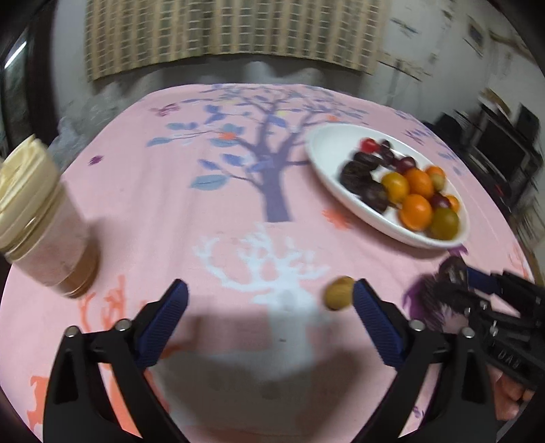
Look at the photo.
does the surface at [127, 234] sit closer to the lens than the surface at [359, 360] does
No
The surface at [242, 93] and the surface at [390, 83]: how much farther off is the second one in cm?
About 40.2 centimeters
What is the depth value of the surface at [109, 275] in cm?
About 13.7 centimeters
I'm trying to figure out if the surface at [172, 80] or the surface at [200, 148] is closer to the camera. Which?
The surface at [200, 148]
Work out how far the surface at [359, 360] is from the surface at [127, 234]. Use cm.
About 22.3 centimeters
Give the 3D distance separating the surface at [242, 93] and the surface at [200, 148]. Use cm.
About 27.5 centimeters
